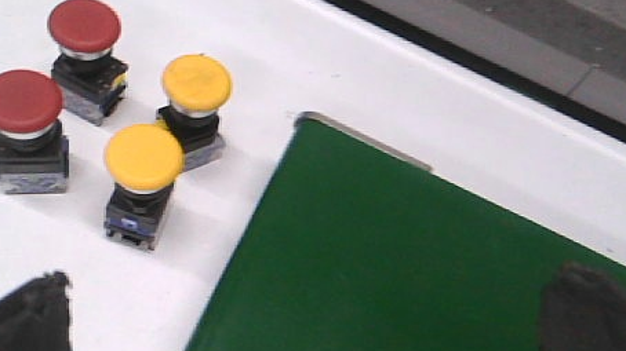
Input: Across, is the yellow button @ 145,157 bigger than 1.9 centimetres? Yes or no?
Output: yes
Input: Depth reading at the yellow button @ 145,157?
Output: 33.3 centimetres
